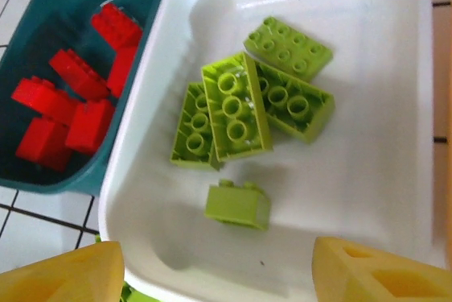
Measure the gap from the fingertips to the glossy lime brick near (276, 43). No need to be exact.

189 mm

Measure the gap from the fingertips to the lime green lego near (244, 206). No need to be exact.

92 mm

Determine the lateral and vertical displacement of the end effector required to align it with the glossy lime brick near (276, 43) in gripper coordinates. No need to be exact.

48 mm right, then 30 mm up

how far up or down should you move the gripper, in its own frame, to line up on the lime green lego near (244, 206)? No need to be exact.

44 mm down

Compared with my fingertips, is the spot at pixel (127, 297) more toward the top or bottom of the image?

bottom

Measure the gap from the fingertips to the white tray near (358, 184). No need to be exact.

133 mm

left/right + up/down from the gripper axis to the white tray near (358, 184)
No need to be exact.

88 mm right, then 38 mm down

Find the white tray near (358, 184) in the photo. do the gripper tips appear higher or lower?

lower

